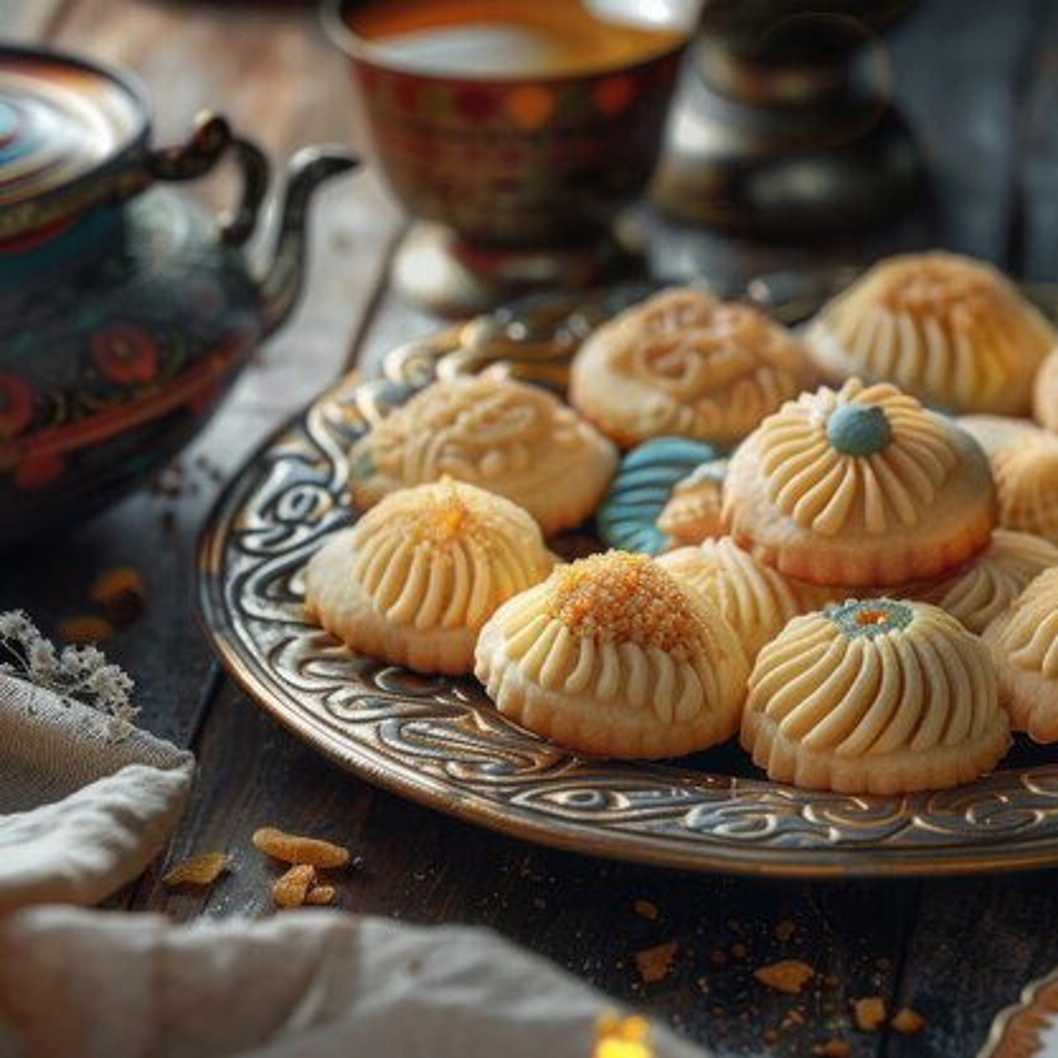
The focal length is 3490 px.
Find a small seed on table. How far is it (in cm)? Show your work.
Location: (300, 848)
Opposite edges: (254, 838), (348, 858)
Span in the image = √((348 − 254)² + (858 − 838)²) = 96 px
Actual span ≈ 1.9 cm
Depth = focal length × actual span / span in the image = 3490 × 1.9 / 96 = 69.1 cm
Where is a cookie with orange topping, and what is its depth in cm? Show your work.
Location: (615, 660)
Opposite edges: (480, 638), (744, 683)
Span in the image = √((744 − 480)² + (683 − 638)²) = 268 px
Actual span ≈ 5.2 cm
Depth = focal length × actual span / span in the image = 3490 × 5.2 / 268 = 67.7 cm
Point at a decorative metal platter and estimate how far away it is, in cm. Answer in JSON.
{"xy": [749, 823], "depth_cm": 66.0}
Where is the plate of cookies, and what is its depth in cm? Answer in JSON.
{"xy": [851, 569], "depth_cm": 70.6}
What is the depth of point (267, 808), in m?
0.711
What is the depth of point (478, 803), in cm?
66.5
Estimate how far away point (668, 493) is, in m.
0.756
